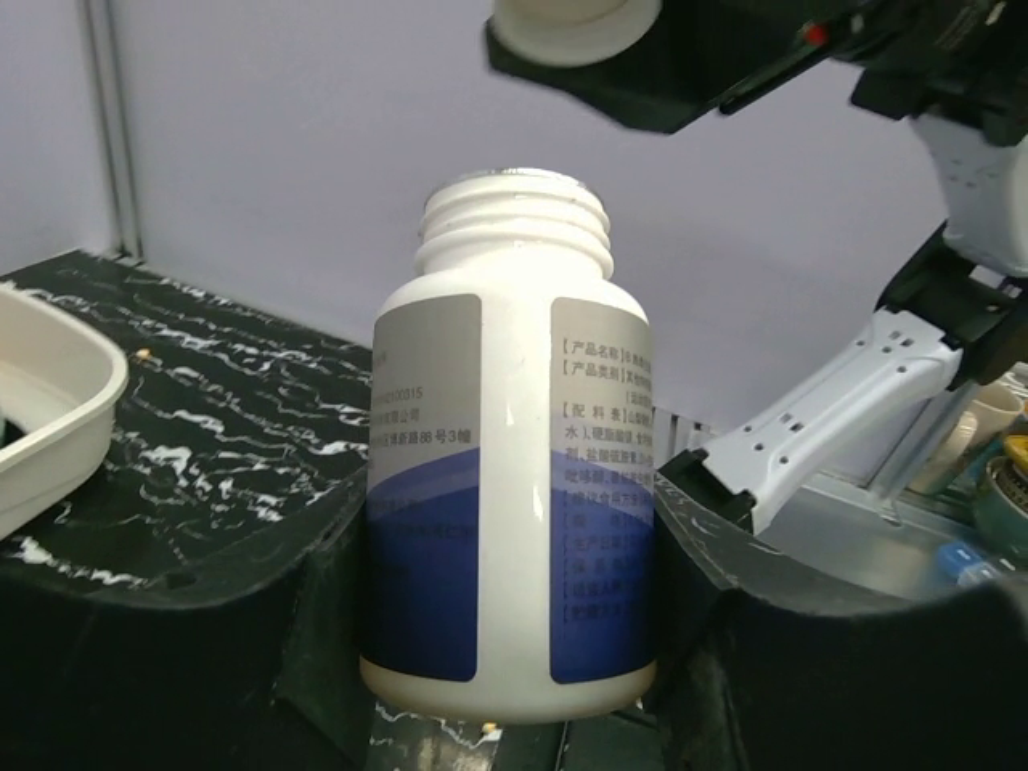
Operator: How far away does the bottle seen at (513,481) sit from the point where this was shot? Round it. Say it as you would aloud.
Robot: Three inches
Operator: how long the bottle seen at (513,481) in real life
Round it. Say it as you would aloud.
Robot: Three inches
Operator: Could you tell me the width of the bottle seen at (513,481)? Round it. Say it as you would aloud.
Robot: Two inches
